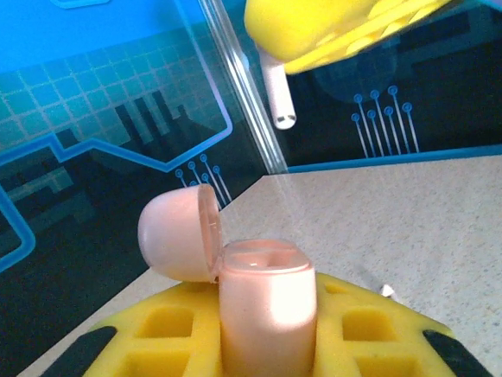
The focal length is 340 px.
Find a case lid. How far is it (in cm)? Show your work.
Pixel: (180, 226)
Opposite edges: (180, 189), (180, 280)
Apparent size = 280 − 189 = 91 px
Real size ≈ 1.9 cm
Depth = focal length × real size / apparent size = 340 × 1.9 / 91 = 7.1 cm
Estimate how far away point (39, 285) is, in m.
0.513
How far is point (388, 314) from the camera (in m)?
0.064
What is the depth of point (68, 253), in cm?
54.7
